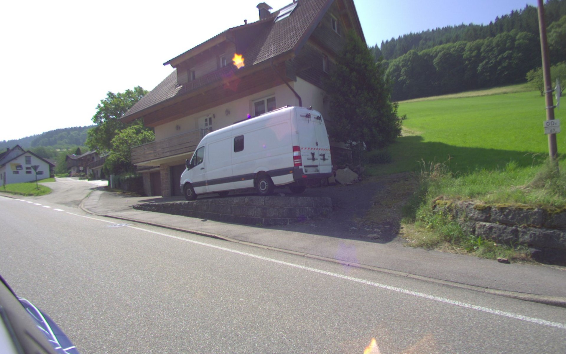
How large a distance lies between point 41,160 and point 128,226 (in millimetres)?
86612

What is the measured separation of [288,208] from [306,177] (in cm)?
105

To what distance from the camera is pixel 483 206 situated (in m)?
5.46

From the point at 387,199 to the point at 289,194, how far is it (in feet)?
10.6

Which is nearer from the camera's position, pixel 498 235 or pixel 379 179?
pixel 498 235

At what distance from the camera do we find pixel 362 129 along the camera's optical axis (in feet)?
46.8

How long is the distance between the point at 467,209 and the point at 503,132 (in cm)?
1551

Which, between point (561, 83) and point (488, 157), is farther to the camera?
point (488, 157)

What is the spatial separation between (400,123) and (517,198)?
10801 mm

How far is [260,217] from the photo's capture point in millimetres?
8858

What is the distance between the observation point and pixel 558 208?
4.61 metres

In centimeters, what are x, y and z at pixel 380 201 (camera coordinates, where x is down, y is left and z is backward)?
(78, -316, -912)

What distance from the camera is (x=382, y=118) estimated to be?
14.3 m

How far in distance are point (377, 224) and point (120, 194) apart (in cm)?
2525

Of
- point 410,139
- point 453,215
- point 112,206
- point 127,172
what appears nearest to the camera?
point 453,215

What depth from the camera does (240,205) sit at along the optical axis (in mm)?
9489

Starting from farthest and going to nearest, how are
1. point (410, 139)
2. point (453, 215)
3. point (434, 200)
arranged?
point (410, 139)
point (434, 200)
point (453, 215)

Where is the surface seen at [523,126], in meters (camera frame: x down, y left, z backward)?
(-2.98, -15.30, -18.32)

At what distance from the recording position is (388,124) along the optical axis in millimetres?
14259

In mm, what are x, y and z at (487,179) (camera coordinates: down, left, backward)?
(90, -5043, -7104)

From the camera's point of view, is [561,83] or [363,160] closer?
[561,83]

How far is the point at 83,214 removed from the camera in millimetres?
14886

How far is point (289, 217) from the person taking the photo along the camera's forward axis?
859cm
